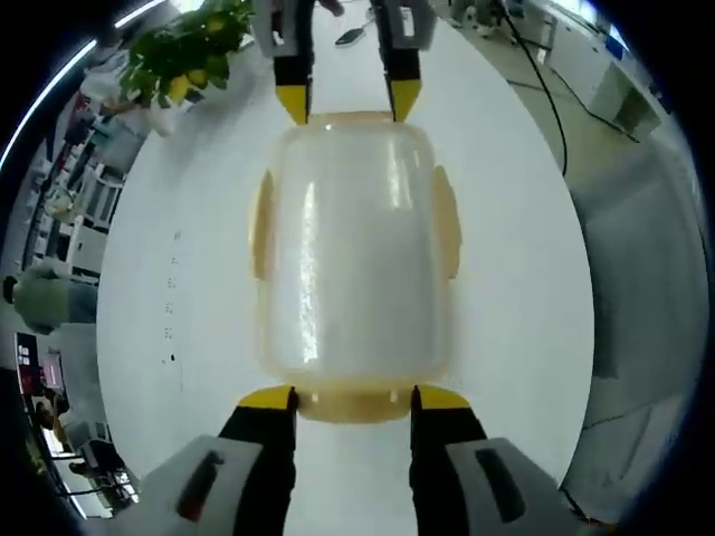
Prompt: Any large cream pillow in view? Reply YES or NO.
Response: NO

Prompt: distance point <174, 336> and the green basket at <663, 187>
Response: I don't see the green basket anywhere in the frame.

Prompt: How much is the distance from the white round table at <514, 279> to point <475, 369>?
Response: 98 millimetres

